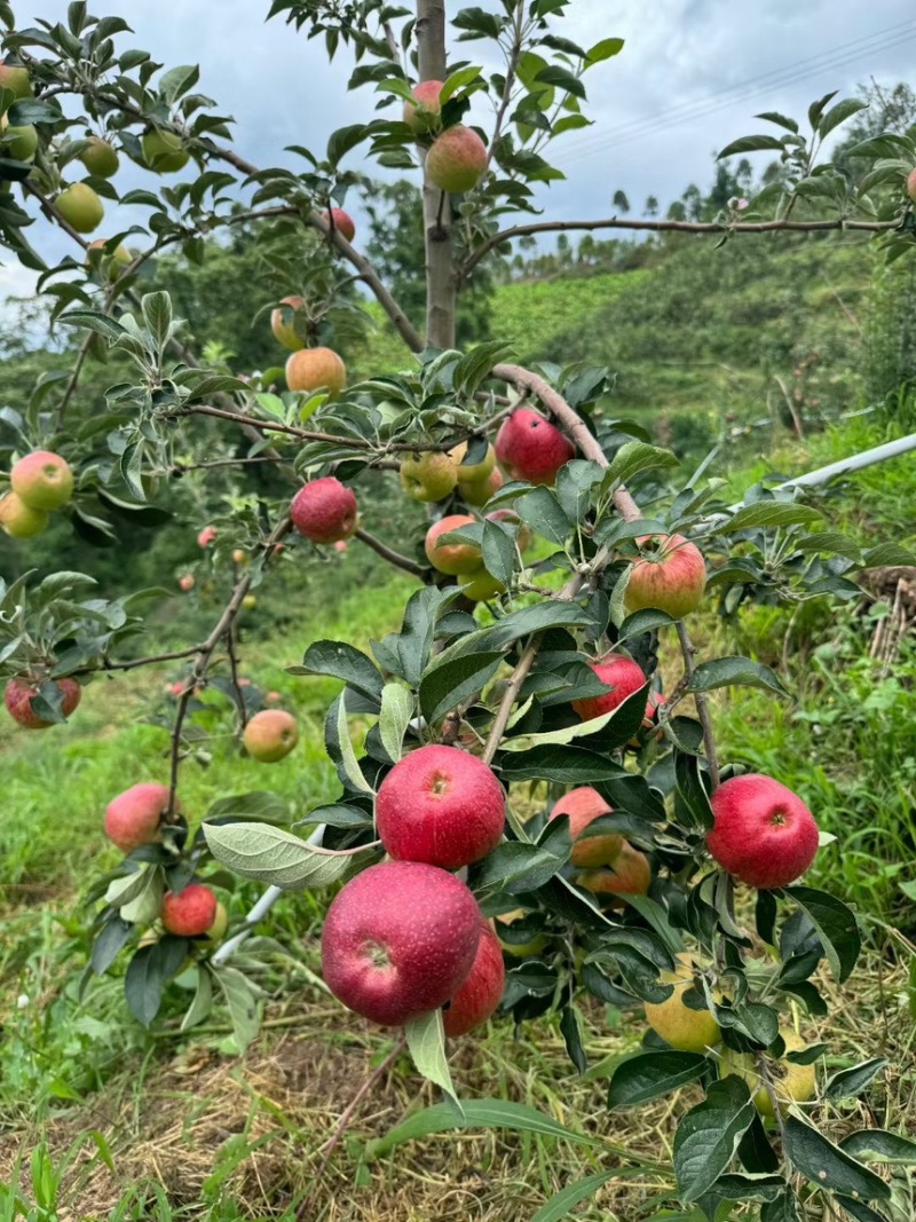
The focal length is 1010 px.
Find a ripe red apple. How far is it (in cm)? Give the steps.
Position in the image: (400, 941)
Edges: (346, 1004), (453, 875)
Span in pixels = √((453 - 346)² + (1004 - 875)²) = 168 px
Physical span ≈ 7.9 cm
Distance from the camera = focal length · physical span / span in pixels = 1010 · 7.9 / 168 = 47.5 cm
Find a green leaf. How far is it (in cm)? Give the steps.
Position in the image: (829, 1164)
Edges: (783, 1132), (885, 1200)
Span in pixels = √((885 - 783)² + (1200 - 1132)²) = 123 px
Physical span ≈ 6.8 cm
Distance from the camera = focal length · physical span / span in pixels = 1010 · 6.8 / 123 = 55.8 cm
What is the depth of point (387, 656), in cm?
61.6
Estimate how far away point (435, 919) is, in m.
0.47
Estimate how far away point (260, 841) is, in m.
0.51
